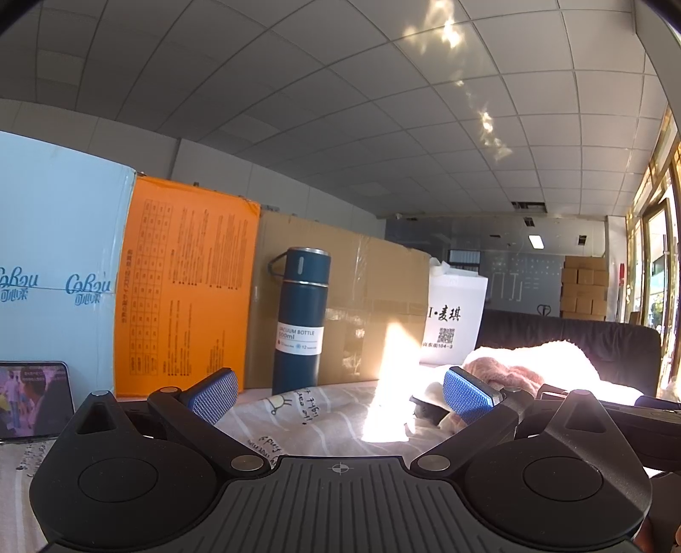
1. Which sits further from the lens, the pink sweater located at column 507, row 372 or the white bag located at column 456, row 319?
white bag
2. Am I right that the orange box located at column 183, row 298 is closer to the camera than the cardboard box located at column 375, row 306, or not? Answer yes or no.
Yes
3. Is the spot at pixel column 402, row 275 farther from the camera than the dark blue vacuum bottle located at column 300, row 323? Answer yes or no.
Yes
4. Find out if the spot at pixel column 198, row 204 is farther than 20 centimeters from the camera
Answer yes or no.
Yes
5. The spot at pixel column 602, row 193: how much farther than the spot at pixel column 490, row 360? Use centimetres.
253.9
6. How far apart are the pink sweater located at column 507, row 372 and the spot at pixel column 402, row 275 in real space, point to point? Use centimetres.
34.0
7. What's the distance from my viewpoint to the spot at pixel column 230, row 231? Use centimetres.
40.0
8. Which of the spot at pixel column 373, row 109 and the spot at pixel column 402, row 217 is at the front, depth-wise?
spot at pixel column 373, row 109
